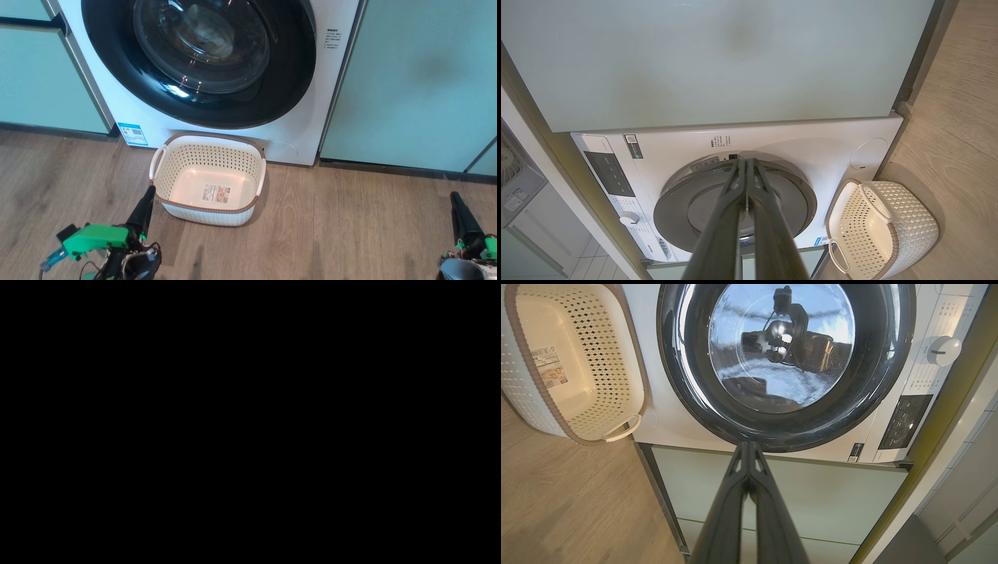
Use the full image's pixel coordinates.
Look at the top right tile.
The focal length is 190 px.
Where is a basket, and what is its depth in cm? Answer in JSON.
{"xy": [908, 230], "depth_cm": 39.1}
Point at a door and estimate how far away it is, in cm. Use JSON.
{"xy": [676, 210], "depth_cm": 50.3}
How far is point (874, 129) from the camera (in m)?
0.488
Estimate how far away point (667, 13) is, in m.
0.303
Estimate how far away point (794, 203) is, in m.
0.532
